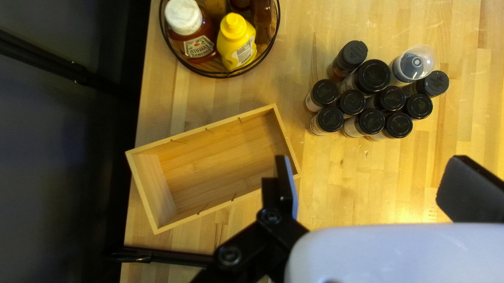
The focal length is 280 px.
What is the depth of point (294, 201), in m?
0.111
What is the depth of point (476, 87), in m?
0.568
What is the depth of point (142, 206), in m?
0.581
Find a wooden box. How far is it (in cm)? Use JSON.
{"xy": [200, 168], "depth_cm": 57.2}
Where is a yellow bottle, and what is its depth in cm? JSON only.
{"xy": [237, 48], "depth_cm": 45.2}
